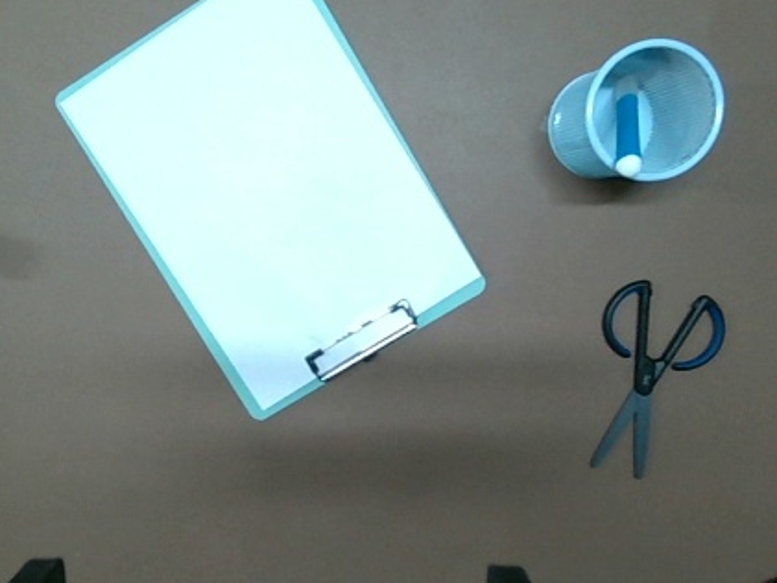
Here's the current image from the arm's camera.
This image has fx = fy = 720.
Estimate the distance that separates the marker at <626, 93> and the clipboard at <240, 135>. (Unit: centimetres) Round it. 29 cm.
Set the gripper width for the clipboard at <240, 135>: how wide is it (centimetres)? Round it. 22 cm.
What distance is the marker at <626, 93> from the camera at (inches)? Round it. 21 in.
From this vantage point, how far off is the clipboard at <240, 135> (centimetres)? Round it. 56 cm.
